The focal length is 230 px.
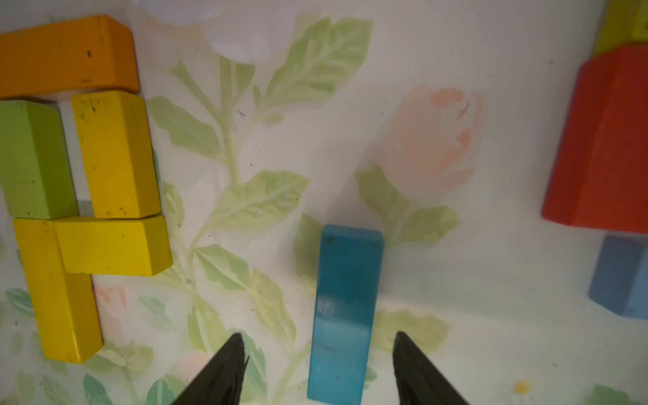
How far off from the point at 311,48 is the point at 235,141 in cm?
5.5

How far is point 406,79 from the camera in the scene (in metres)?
0.100

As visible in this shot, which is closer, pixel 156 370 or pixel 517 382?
pixel 517 382

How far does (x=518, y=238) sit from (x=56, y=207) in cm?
25.1

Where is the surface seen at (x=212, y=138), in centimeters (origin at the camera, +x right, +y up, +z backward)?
(-5.6, 3.4, -11.9)

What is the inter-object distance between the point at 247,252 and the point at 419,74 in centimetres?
11.9

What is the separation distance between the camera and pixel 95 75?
11.4 centimetres

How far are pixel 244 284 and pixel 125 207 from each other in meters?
0.075

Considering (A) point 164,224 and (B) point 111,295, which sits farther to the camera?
(B) point 111,295

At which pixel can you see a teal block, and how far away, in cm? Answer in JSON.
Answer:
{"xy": [345, 308], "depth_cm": 10.7}

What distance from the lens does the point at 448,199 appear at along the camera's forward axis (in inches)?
4.19

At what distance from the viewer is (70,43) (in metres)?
0.114

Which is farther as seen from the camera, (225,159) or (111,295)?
(111,295)

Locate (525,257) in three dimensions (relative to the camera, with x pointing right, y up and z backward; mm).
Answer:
(97, -21, -106)

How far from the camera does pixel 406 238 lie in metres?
0.113

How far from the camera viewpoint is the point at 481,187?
0.103 metres

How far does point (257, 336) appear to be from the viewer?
0.140m

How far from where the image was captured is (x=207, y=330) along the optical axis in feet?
0.479
